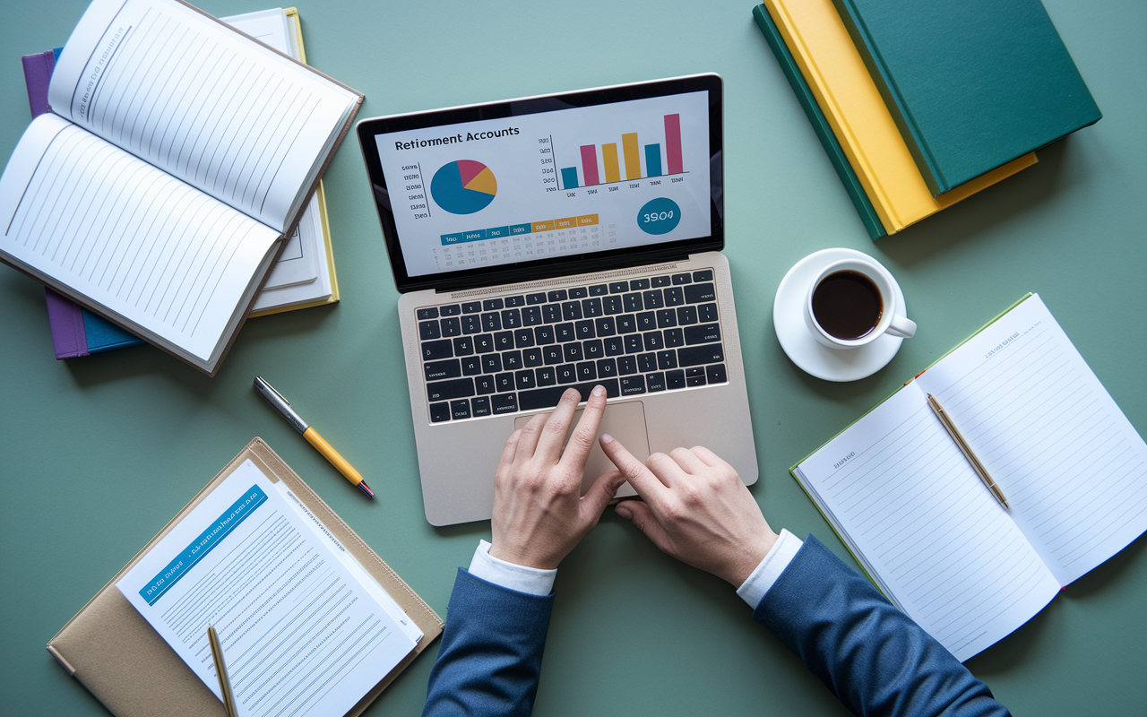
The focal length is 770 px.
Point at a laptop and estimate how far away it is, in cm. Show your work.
Position in the image: (560, 274)
Edges: (553, 95), (584, 488)
Size in the image = √((584 − 553)² + (488 − 95)²) = 394 px
Physical size ≈ 33.9 cm
Depth = focal length × physical size / size in the image = 770 × 33.9 / 394 = 66.3 cm
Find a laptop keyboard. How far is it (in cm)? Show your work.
Position in the image: (572, 344)
Edges: (422, 365), (718, 323)
Size in the image = √((718 − 422)² + (365 − 323)²) = 299 px
Physical size ≈ 26.0 cm
Depth = focal length × physical size / size in the image = 770 × 26.0 / 299 = 67.0 cm
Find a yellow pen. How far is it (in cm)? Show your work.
Position in the image: (312, 435)
Edges: (254, 377), (373, 496)
Size in the image = √((373 − 254)² + (496 − 377)²) = 168 px
Physical size ≈ 15.1 cm
Depth = focal length × physical size / size in the image = 770 × 15.1 / 168 = 69.2 cm
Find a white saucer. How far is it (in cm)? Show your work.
Position in the image: (804, 339)
Edges: (789, 271), (863, 377)
Size in the image = √((863 − 789)² + (377 − 271)²) = 129 px
Physical size ≈ 11.5 cm
Depth = focal length × physical size / size in the image = 770 × 11.5 / 129 = 68.6 cm
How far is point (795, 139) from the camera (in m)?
0.712
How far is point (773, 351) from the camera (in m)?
0.703
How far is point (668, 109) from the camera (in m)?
0.591
